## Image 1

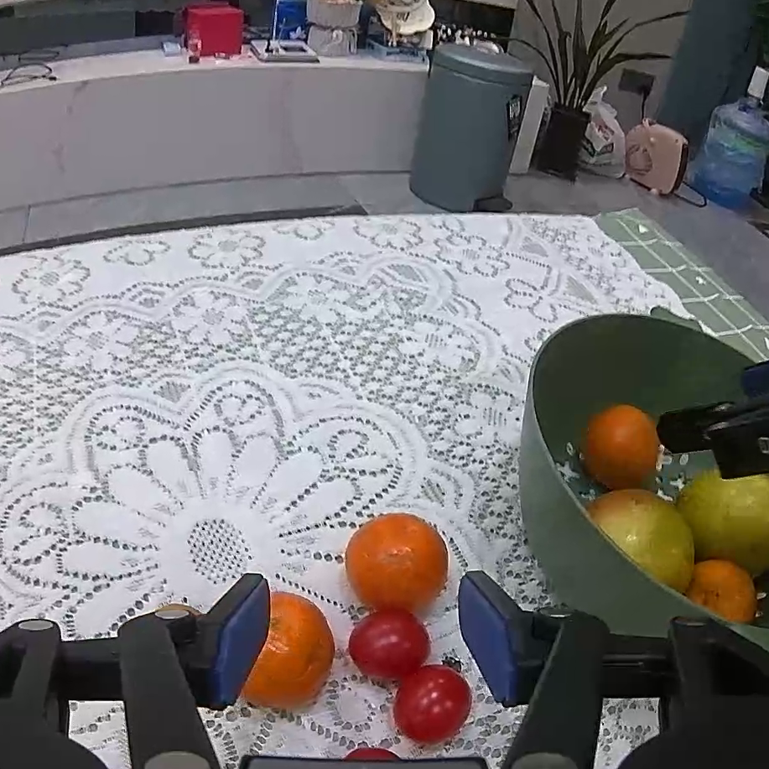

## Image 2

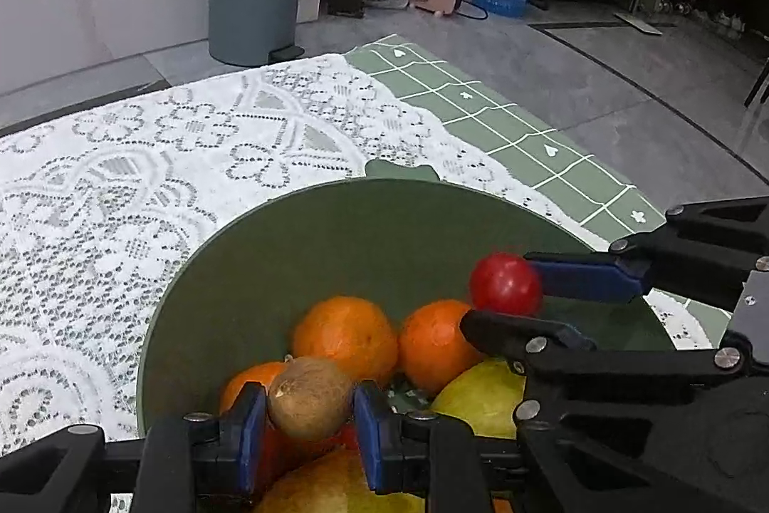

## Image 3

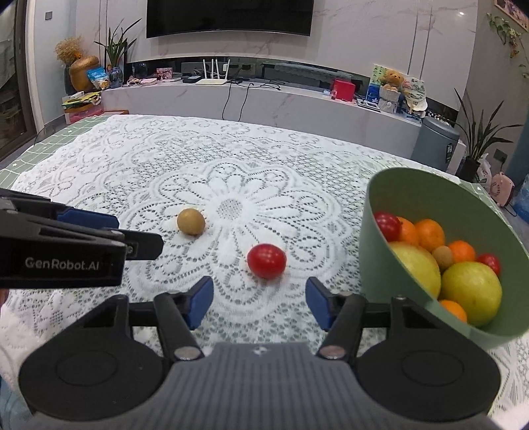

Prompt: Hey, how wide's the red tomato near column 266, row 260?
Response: 0.03 m.

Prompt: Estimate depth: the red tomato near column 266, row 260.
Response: 0.19 m.

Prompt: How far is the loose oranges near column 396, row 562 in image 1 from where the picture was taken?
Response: 0.25 m.

